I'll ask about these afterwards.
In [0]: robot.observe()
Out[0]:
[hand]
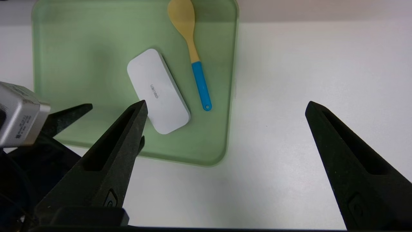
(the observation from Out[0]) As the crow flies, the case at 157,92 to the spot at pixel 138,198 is 20.6 cm.
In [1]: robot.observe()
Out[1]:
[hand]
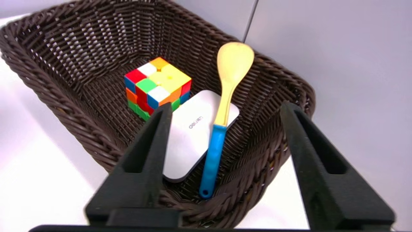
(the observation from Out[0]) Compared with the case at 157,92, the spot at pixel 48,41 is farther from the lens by 7.5 cm.
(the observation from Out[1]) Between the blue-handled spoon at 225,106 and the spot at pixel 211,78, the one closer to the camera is the blue-handled spoon at 225,106.
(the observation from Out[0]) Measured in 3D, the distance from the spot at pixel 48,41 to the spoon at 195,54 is 29.7 cm.
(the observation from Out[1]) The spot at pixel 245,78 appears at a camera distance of 26.0 cm.
